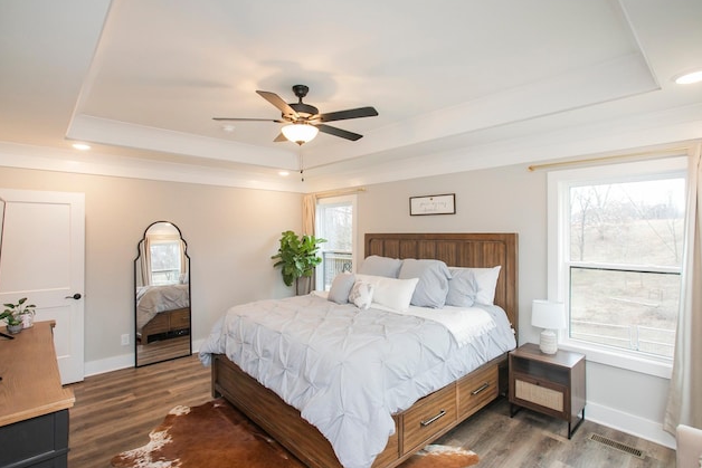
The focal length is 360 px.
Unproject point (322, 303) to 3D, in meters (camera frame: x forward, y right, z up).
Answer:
(3.65, -0.28, -0.70)

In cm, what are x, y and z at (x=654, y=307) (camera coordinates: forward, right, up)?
(290, 244, -59)

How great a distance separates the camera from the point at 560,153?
326 cm

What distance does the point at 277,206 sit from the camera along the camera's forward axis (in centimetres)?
578

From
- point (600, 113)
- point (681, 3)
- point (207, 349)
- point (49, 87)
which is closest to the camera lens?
point (681, 3)

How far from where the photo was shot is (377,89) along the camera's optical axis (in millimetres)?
2837

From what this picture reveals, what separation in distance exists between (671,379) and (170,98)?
14.6 feet

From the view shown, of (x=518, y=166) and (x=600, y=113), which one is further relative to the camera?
(x=518, y=166)

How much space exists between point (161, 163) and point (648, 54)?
4.77 metres

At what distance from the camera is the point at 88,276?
4.15 meters

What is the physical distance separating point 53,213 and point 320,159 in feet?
9.84

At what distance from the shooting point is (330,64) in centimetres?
242

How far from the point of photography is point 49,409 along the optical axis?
4.52ft

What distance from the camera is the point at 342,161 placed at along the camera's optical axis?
4.53 metres

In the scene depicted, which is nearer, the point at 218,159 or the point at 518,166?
the point at 518,166

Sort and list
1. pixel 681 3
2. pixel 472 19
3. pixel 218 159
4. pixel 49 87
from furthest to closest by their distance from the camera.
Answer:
pixel 218 159 > pixel 49 87 > pixel 472 19 > pixel 681 3

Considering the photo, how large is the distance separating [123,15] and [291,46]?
87cm

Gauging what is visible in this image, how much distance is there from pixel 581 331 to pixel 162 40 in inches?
155

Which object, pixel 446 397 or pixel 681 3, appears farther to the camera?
pixel 446 397

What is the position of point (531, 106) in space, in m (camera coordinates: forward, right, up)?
(2.79, 1.40, 0.99)

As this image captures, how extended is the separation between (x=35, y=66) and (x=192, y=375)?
3270 mm

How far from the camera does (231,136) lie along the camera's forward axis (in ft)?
13.6

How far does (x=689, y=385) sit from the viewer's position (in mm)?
2562
